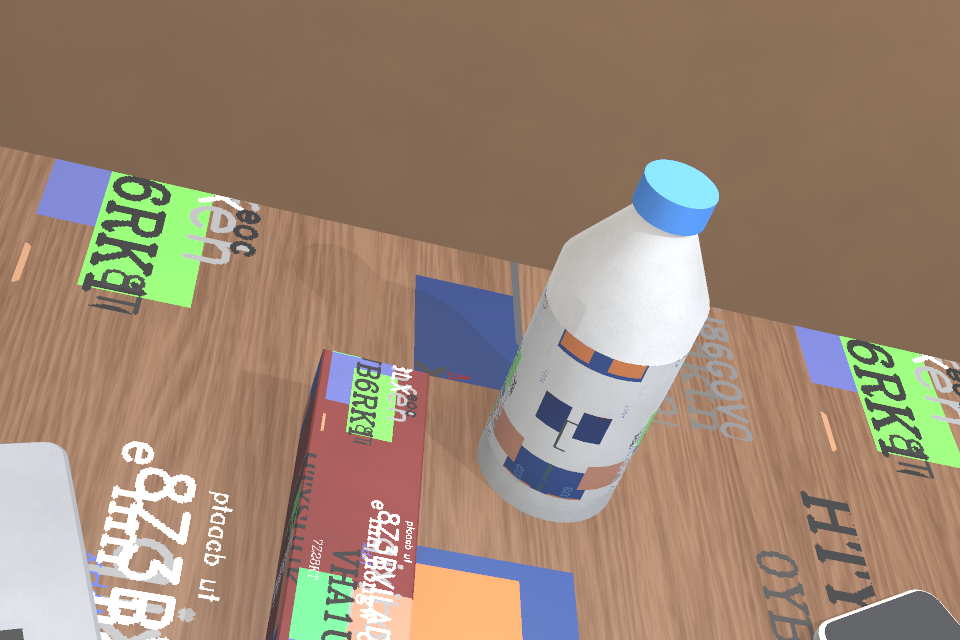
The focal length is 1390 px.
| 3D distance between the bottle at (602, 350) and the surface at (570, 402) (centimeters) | 3.1 |
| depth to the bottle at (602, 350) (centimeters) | 53.6 |
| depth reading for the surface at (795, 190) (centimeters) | 76.4 |
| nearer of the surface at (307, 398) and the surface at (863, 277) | surface at (307, 398) |
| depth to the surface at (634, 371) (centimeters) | 54.1 |
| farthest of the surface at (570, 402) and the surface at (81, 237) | surface at (81, 237) |
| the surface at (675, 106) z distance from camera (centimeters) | 72.7 |
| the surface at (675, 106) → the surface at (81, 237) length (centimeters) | 30.8 |
